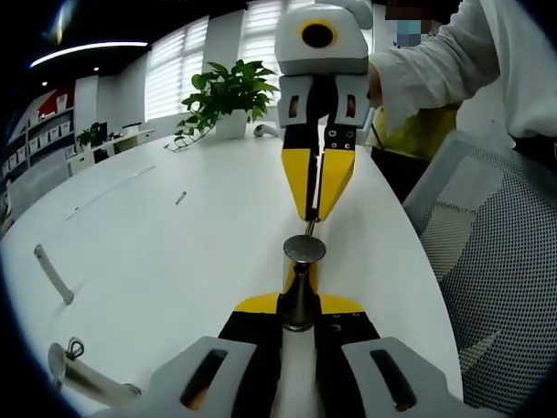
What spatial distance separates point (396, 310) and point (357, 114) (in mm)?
151

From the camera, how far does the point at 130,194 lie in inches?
11.35

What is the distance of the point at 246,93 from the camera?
663 millimetres

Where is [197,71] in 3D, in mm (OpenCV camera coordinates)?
(-1351, -2152, 2294)

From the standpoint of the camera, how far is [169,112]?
2.781 m

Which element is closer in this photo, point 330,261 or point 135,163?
point 330,261

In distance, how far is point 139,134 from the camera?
2.290 metres

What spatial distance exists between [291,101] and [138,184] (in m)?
0.368

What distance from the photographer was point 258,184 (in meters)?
0.322

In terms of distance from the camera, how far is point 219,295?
0.130m

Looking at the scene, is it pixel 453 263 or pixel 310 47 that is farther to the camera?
pixel 453 263

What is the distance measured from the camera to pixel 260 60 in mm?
606

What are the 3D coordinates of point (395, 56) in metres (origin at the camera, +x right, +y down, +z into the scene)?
(0.149, -0.206, 0.160)

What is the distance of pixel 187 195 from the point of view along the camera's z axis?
282 mm

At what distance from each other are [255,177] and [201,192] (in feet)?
0.342

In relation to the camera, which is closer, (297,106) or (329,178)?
(329,178)

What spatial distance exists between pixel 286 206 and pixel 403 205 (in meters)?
0.197
